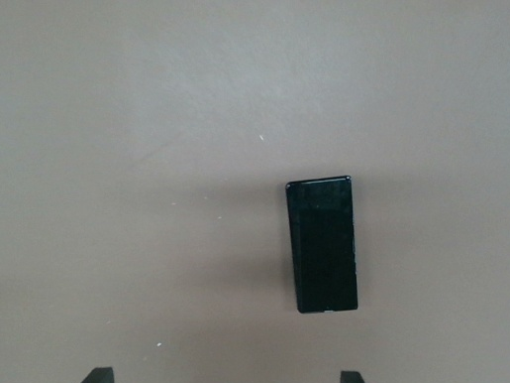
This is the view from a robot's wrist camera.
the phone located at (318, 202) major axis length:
156 millimeters.
